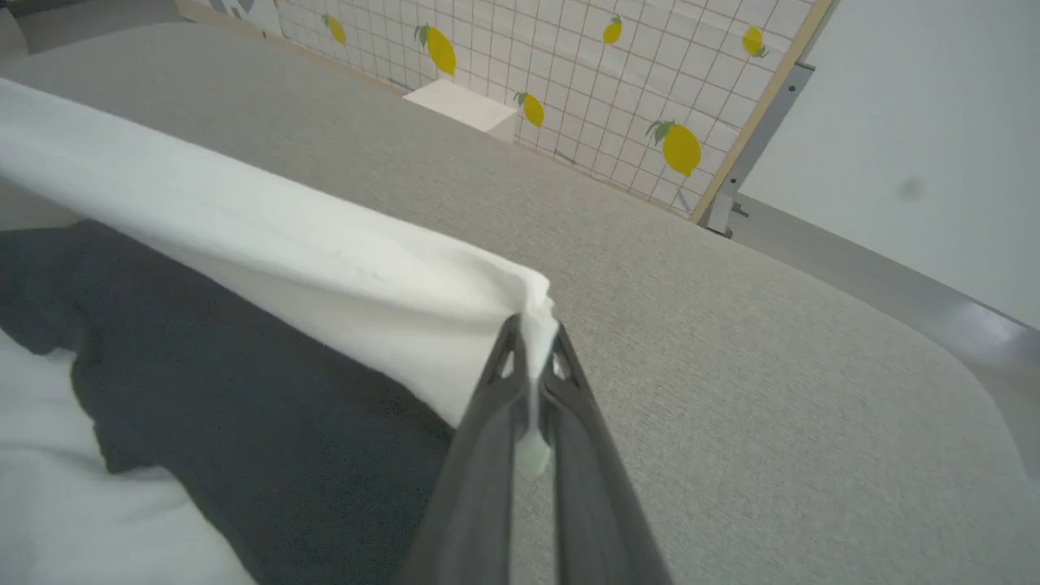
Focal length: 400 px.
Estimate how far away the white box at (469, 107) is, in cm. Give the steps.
Actual span ≈ 24.8 cm
Opposite edges: (420, 87), (516, 127)
Span in the image = √((516 - 420)² + (127 - 87)²) = 104 px
Depth = focal length · actual span / span in the image = 400 · 24.8 / 104 = 95.4 cm
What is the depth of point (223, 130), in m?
0.352
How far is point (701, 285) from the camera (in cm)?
32.4
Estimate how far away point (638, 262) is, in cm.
32.9
